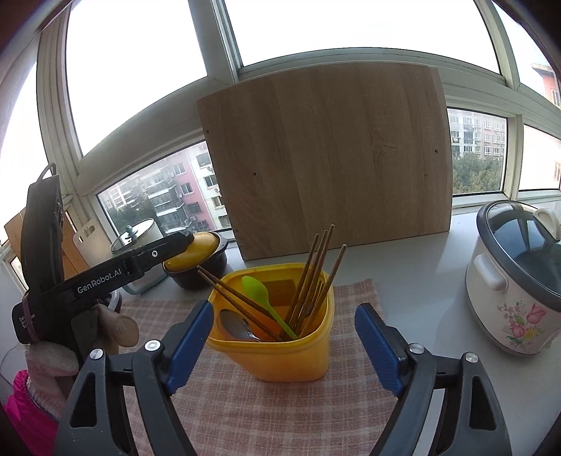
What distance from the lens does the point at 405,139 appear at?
0.360 m

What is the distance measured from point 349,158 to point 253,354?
38.8 cm

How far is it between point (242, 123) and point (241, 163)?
89 mm

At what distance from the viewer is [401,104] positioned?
0.325 meters

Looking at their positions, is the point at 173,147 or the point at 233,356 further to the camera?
the point at 173,147

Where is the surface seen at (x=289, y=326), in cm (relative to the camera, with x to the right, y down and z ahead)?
(0.8, 10.4, 26.0)

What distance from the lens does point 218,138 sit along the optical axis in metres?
0.407

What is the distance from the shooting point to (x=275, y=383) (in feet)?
0.878

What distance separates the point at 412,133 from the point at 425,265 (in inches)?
11.02

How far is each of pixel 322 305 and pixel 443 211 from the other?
41.9cm

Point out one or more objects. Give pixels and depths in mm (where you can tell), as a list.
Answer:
- green spoon (254, 288): 275 mm
- yellow utensil holder (291, 361): 201 mm
- wooden board (333, 158): 404 mm
- metal spoon (233, 324): 256 mm
- flowered rice cooker (515, 281)

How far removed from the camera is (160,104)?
1.291ft

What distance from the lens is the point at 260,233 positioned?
1.656ft

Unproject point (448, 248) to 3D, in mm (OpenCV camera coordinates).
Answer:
(386, 12, 393)

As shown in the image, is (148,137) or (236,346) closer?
(236,346)

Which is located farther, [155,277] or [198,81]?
[155,277]

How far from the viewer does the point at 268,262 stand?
51.9 centimetres

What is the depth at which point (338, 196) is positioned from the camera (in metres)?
0.441
